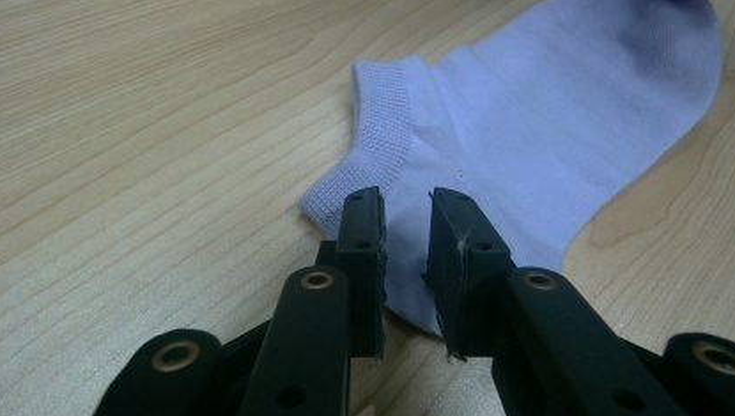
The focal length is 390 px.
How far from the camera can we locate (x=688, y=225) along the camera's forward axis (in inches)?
5.17

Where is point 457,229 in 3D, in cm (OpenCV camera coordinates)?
(1.8, 0.4, 7.7)

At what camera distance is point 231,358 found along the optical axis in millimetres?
60

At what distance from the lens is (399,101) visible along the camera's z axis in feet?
0.39

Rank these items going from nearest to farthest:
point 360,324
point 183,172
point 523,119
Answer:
point 360,324, point 183,172, point 523,119

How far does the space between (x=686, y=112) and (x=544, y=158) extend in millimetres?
77

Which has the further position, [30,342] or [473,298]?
[30,342]

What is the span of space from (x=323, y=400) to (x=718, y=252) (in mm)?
147

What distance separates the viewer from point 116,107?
130 mm

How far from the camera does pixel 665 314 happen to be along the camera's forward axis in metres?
0.11

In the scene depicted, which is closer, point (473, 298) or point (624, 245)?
point (473, 298)

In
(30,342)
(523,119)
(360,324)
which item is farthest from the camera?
(523,119)

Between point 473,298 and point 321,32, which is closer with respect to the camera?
point 473,298

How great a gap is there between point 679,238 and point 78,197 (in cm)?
19.1

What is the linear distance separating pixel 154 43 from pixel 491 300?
0.15 meters

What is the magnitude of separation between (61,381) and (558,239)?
13.6 cm

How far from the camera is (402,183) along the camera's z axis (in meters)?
0.11

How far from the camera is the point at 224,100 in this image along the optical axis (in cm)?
13.6

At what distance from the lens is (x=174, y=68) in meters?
0.14

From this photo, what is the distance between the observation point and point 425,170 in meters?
0.11

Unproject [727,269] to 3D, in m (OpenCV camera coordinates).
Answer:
(0.118, 0.020, 0.124)

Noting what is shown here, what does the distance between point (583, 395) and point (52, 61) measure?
18.2 cm

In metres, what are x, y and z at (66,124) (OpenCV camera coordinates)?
(-0.097, -0.027, 0.124)
